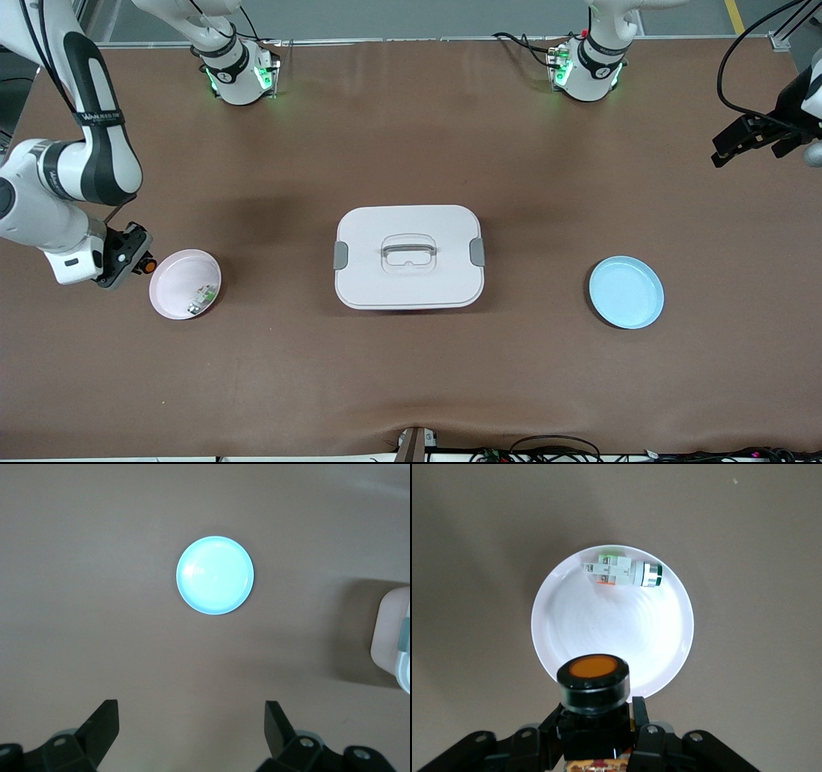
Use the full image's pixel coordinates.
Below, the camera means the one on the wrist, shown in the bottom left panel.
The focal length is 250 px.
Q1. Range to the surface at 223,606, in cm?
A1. The depth is 61.1 centimetres.

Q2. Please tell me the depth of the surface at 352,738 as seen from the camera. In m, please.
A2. 0.636 metres from the camera.

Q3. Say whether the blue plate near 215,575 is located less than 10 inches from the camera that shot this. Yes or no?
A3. No.

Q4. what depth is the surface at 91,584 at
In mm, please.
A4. Depth: 633 millimetres.

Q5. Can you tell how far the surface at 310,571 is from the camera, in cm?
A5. 59.7 centimetres.

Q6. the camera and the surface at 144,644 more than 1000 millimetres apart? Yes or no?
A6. No.

